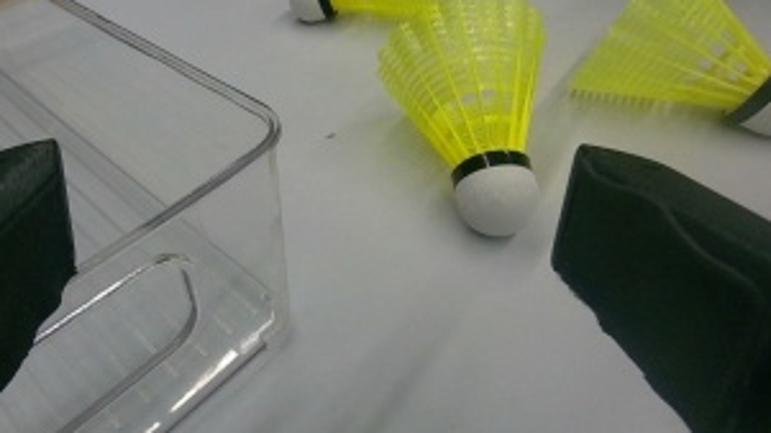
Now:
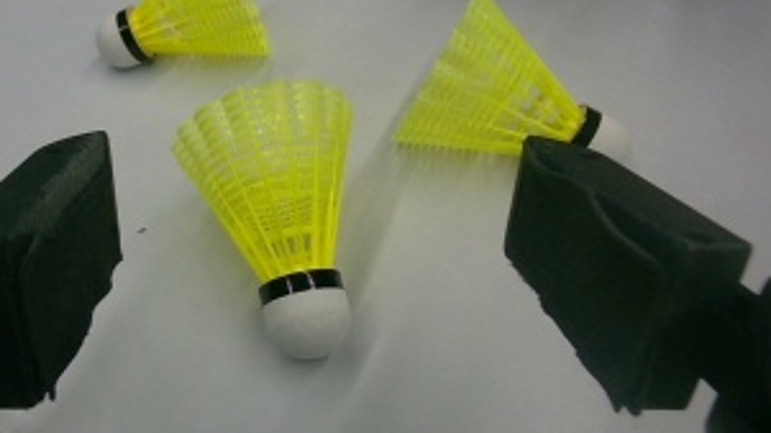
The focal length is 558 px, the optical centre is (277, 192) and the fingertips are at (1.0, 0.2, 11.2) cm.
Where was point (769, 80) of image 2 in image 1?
out of view
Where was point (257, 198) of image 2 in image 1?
[463, 87]
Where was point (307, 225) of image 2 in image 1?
[506, 115]
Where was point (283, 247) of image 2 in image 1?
[482, 130]
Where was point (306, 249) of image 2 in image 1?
[503, 133]
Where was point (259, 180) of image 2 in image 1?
[467, 71]
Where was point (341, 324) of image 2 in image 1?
[533, 200]
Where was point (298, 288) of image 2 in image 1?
[495, 162]
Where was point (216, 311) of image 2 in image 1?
[404, 197]
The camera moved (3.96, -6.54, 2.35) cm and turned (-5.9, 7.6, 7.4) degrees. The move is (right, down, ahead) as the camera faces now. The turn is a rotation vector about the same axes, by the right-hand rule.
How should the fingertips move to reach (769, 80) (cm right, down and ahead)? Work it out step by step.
In image 1: out of view, so can't triangulate
Depth ~ 25.0 cm
Right of the camera ~ 22.3 cm
Down from the camera ~ -5.1 cm
From the fingertips = (right, down, depth) - fingertips = (22.3, -5.1, 25.0) - (1.0, 0.2, 11.2) = (21.3, -5.3, 13.8) cm
Is that point where the fingertips would close? no
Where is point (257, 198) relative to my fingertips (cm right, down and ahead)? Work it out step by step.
In image 1: (463, 87)
Lens distortion: small
With the camera's turn undone = (463, 87) rotated by (5.9, -7.6, -7.4) degrees = (369, 12)
Shift in y = 12 - 198 = -186 px
Pixels from centre = 12 - 192 = -180 px
Depth = (focal length * move down - pixels from centre * move ahead) / shift = (558 * (-6.54) - (-180) * 2.35) / (-186) = (-3649.32 - (-423)) / (-186) = -3226.32 / (-186) = 17.3 cm
Right of the camera = (x - centre x) * depth / focal length = (257 - 277) * 17.3 / 558 = -0.6 cm
Down from the camera = (y - centre y) * depth / focal length = (198 - 192) * 17.3 / 558 = 0.2 cm
From the fingertips = (right, down, depth) - fingertips = (-0.6, 0.2, 17.3) - (1.0, 0.2, 11.2) = (-1.6, 0.0, 6.1) cm
Is that point where the fingertips would close? no
